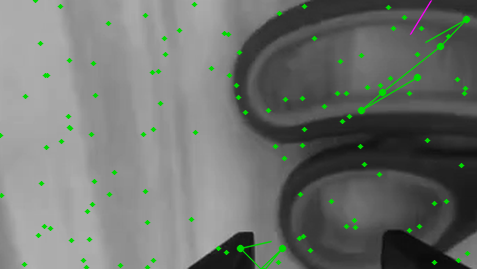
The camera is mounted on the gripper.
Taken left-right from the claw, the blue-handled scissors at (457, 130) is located 0.031m to the right.
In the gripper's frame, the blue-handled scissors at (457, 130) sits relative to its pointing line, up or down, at 0.030m up.
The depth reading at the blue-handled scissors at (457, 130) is 0.102m.
